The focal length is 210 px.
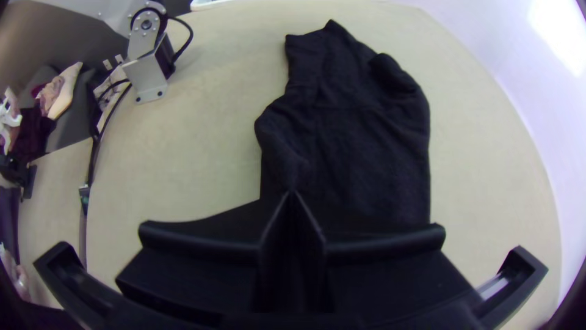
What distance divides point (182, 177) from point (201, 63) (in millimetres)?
183

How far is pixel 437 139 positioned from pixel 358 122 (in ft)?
0.36

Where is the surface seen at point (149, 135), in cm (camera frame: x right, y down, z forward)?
(-17.2, -0.6, 20.9)

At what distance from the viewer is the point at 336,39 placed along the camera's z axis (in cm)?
30.0

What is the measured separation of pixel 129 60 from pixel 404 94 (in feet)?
1.15

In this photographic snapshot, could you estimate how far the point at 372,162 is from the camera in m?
0.18

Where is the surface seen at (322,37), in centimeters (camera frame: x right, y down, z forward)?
(4.6, -16.3, 30.4)

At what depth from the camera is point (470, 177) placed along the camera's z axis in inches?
7.12

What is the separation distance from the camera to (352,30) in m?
0.34

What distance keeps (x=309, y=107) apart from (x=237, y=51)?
164mm

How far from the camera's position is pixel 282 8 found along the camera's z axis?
38.7cm

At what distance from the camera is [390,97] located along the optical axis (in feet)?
0.72

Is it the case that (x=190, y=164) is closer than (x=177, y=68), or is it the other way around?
(x=190, y=164)

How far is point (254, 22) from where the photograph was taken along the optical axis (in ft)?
1.14

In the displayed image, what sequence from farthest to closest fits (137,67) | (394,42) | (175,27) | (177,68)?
(175,27) → (394,42) → (177,68) → (137,67)

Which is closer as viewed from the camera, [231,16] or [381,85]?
[381,85]

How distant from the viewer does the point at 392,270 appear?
0.117 feet

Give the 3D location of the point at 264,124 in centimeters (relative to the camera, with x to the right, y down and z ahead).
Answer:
(-2.7, -1.5, 19.9)

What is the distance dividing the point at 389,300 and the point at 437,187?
20.0cm

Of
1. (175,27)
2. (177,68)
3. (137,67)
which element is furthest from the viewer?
(175,27)

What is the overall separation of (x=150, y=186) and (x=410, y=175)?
25.4 centimetres

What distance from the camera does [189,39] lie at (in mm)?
274

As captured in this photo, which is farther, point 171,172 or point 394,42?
point 394,42
